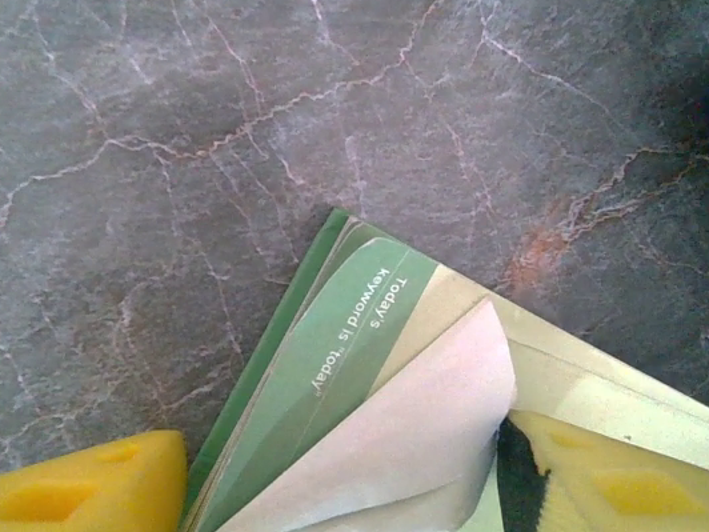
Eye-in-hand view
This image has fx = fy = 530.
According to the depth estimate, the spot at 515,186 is 4.1 inches from the camera.
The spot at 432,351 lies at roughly 3.5 inches from the camera.
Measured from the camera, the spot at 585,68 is 4.1 inches away.
